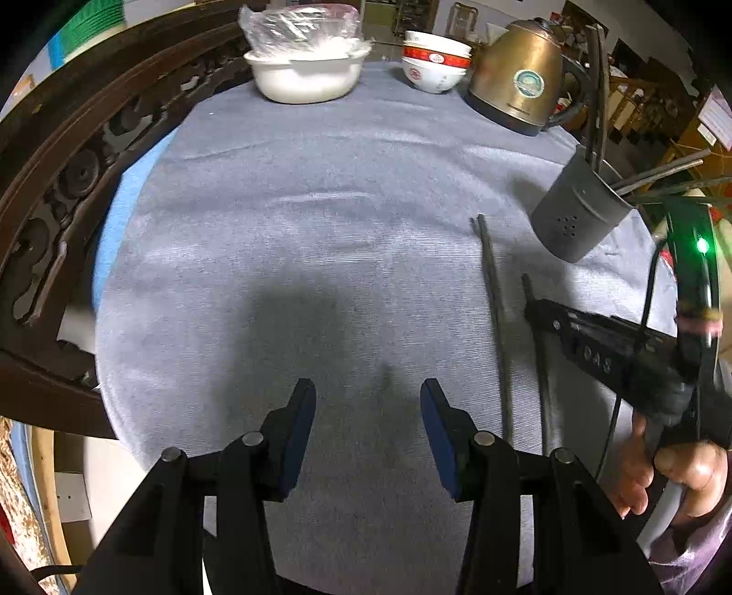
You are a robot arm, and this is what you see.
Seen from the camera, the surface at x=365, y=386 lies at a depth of 0.168 m.
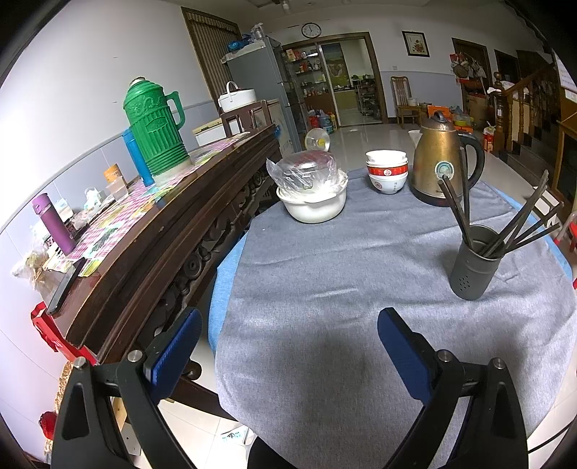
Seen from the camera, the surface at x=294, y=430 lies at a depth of 0.216 m.
